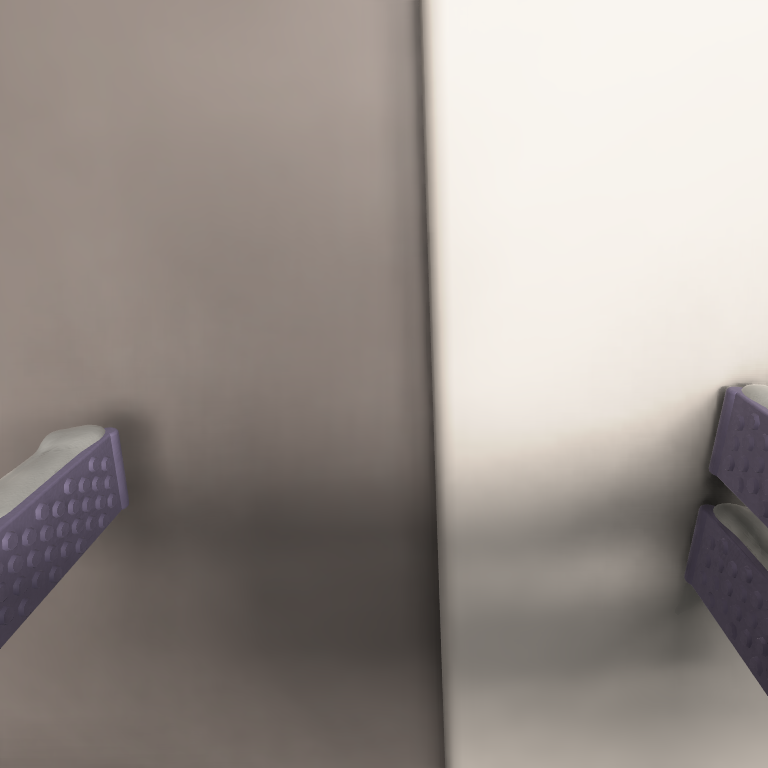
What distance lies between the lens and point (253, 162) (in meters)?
0.126

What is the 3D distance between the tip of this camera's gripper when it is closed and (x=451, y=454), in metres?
0.011

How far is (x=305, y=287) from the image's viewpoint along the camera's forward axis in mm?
133

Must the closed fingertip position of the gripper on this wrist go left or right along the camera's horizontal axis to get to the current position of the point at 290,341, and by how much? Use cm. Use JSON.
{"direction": "left", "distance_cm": 2.6}

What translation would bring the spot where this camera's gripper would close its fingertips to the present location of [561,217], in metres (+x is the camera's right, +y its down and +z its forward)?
(0.027, -0.050, -0.016)

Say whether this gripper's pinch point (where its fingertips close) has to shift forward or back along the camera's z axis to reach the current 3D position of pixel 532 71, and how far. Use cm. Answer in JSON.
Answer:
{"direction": "back", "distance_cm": 2.4}

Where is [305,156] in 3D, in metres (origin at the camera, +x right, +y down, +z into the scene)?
(-0.016, -0.046, 0.124)

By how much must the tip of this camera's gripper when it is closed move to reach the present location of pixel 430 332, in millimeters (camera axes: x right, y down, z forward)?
(5, -30, 4)

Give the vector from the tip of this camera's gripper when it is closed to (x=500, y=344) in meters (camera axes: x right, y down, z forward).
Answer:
(0.018, -0.027, -0.007)

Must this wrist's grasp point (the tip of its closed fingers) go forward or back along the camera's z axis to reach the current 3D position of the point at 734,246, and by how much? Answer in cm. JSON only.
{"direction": "back", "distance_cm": 1.8}

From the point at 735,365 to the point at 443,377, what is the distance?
0.056 metres

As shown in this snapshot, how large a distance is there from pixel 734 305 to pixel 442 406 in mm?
58

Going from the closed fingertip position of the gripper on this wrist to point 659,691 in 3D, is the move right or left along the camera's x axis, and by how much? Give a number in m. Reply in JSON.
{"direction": "right", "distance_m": 0.060}

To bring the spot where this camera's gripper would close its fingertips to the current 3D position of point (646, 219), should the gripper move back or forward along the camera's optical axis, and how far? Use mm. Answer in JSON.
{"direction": "back", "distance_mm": 18}

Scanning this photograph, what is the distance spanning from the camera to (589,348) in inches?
4.74

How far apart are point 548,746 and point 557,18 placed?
6.39 inches

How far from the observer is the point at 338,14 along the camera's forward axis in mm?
115

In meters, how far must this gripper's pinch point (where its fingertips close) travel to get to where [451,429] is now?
0.013

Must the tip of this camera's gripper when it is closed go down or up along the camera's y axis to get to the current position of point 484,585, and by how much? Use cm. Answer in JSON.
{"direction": "down", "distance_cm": 2.7}

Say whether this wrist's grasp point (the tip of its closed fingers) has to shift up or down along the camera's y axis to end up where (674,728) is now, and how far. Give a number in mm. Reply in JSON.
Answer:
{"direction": "down", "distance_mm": 64}
